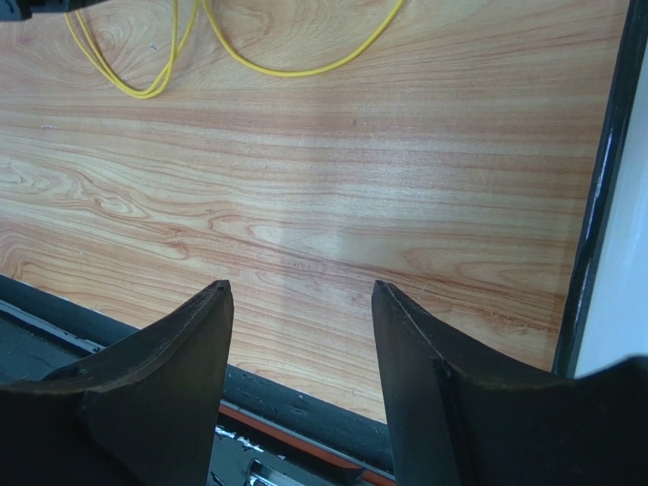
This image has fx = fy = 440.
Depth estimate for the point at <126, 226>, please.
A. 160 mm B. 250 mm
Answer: B. 250 mm
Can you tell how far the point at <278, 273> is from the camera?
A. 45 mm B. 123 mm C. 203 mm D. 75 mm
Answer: C. 203 mm
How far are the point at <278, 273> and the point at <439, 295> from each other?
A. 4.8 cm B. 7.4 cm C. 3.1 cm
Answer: B. 7.4 cm
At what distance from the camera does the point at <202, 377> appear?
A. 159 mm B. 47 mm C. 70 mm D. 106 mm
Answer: D. 106 mm
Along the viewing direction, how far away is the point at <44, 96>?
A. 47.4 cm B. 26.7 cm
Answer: B. 26.7 cm
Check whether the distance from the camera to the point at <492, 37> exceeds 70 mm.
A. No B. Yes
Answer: B. Yes
